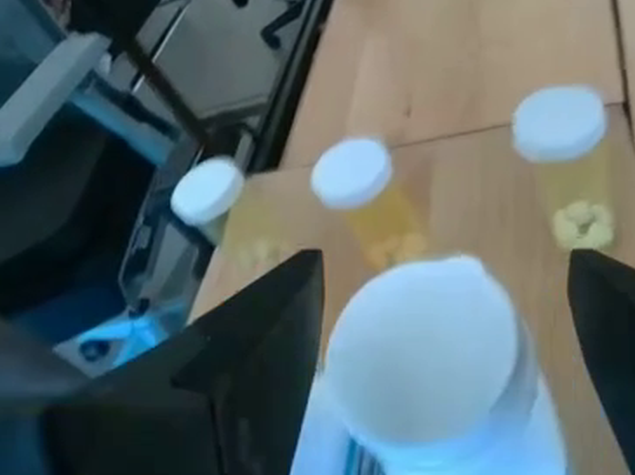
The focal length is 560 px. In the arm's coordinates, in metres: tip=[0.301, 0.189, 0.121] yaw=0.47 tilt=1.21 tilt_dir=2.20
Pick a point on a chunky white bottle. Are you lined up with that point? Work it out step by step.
Chunky white bottle: at (423, 340)
Going straight down, the gripper lands at: (467, 278)
Offset right in the picture ~ -0.010 m
Offset up in the picture ~ -0.011 m
Picture right, in the arm's axes = (cos(yaw), sin(yaw)) = (cos(0.47), sin(0.47)) = (0.892, 0.453)
Picture up, in the arm's axes = (-sin(yaw), cos(yaw)) = (-0.453, 0.892)
Move = offset right * picture right + offset up * picture up = -0.010 * (0.892, 0.453) + (-0.011) * (-0.453, 0.892) = (-0.004, -0.014) m
New position = tip + move = (0.301, 0.189) + (-0.004, -0.014) = (0.297, 0.175) m
Length of the move = sqrt((-0.004)**2 + (-0.014)**2) = 0.015 m
Lined up (within 0.02 m)? 0.015 < 0.02, so yes
